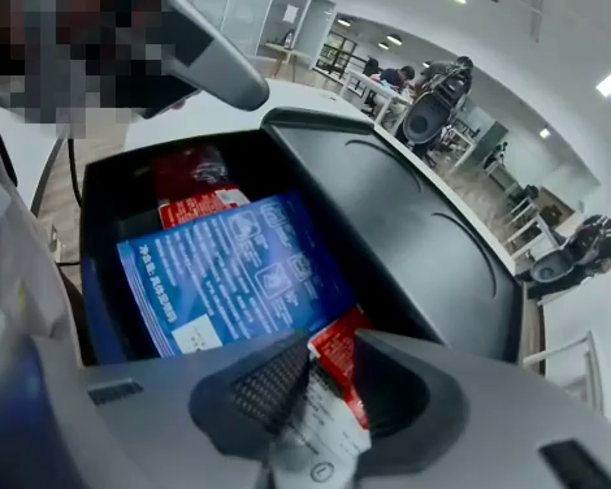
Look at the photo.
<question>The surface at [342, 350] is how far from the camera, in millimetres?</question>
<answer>106 mm</answer>
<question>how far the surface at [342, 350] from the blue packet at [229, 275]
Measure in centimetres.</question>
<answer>7.7 cm</answer>
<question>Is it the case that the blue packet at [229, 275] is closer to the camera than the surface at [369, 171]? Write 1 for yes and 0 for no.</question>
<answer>1</answer>
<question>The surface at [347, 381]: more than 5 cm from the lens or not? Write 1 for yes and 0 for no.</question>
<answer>1</answer>
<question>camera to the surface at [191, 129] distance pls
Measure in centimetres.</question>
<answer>22.5 cm</answer>
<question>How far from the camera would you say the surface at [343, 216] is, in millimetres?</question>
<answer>104 mm</answer>
